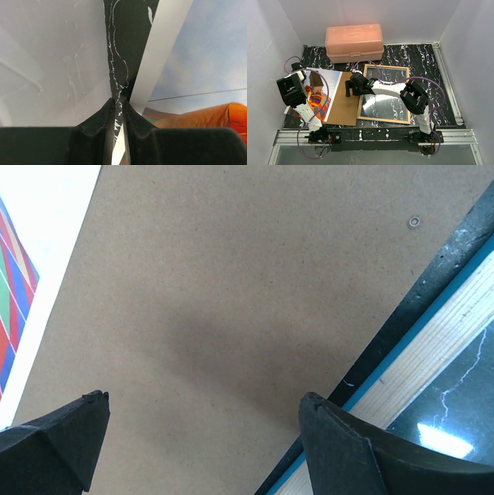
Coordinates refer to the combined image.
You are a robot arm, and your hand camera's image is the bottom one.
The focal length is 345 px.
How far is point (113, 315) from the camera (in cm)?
20.4
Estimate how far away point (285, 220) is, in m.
0.149
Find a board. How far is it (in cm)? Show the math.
Location: (239, 284)
Edges: (93, 194), (338, 381)
Size in the image = √((338 − 93)² + (381 − 194)²) = 308 px
True size ≈ 16.2 cm
Depth = focal length × true size ÷ size in the image = 345 × 16.2 ÷ 308 = 18.1 cm
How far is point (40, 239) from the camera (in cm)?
21.3
